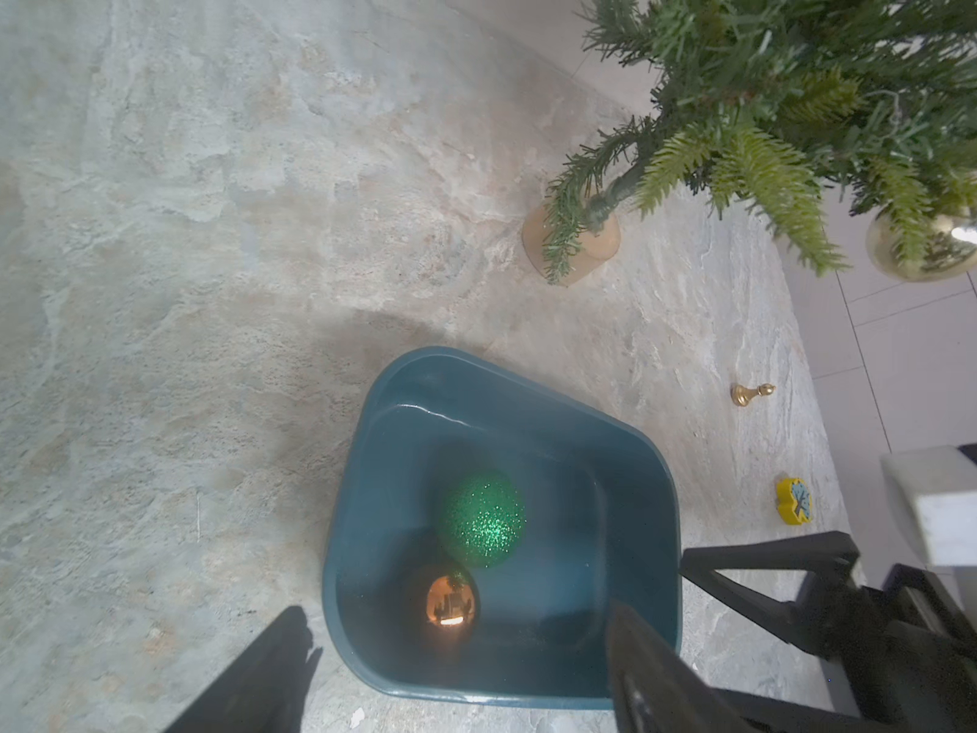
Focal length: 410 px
The glittery green bauble is approximately 4.8 cm in width.
Seen from the camera, the glittery green bauble lies at a depth of 23.5 cm.
The distance between the lens and the tiny gold bell located at [740, 393] is 48.9 cm.
